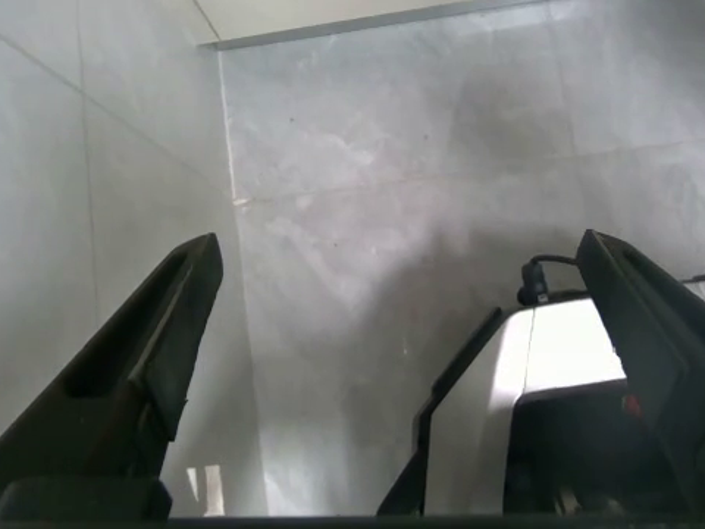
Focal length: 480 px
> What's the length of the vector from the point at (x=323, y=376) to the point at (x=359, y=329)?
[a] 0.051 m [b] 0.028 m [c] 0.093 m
[c]
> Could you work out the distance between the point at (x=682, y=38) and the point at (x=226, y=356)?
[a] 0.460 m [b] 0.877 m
[b]
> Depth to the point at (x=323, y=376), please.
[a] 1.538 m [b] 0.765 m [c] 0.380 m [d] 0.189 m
[b]
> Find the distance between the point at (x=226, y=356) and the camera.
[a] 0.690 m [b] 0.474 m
[a]
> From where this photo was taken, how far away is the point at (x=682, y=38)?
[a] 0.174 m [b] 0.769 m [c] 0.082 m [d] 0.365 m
[b]
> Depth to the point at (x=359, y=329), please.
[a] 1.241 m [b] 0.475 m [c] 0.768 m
[c]
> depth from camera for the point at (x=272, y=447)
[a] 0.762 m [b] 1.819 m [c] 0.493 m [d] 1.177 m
[a]
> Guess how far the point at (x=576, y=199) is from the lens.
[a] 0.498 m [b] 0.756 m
[b]
